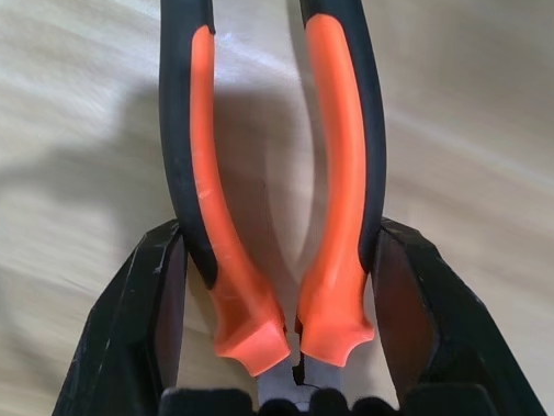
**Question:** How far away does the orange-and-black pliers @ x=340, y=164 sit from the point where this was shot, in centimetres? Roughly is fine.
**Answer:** Its depth is about 11 centimetres.

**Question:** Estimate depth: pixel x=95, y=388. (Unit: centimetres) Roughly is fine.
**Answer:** 7 centimetres.

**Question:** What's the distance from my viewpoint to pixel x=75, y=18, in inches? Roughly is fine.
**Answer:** Roughly 4 inches from the viewpoint.

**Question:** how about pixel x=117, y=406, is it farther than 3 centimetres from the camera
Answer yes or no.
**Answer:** yes

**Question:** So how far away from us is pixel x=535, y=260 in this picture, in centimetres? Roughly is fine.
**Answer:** I'd estimate 14 centimetres.

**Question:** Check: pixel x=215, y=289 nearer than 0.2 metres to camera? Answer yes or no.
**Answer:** yes

